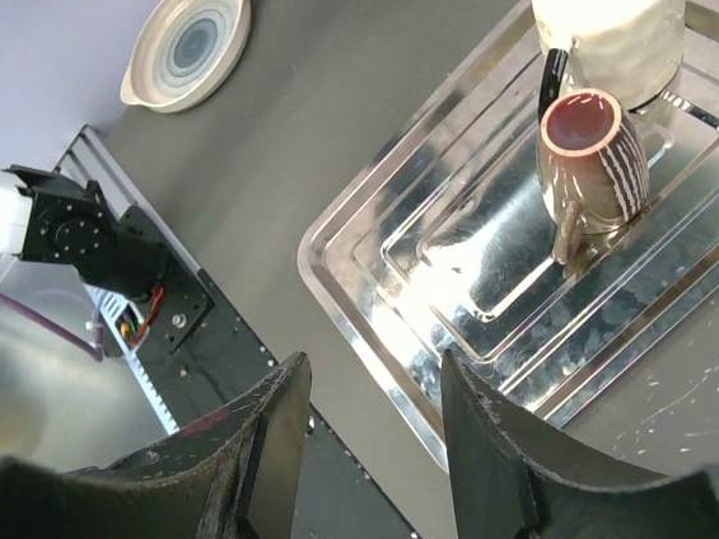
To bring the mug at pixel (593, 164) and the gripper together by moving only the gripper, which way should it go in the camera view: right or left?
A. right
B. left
A
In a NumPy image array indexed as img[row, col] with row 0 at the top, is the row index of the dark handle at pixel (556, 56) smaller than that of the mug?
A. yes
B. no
A
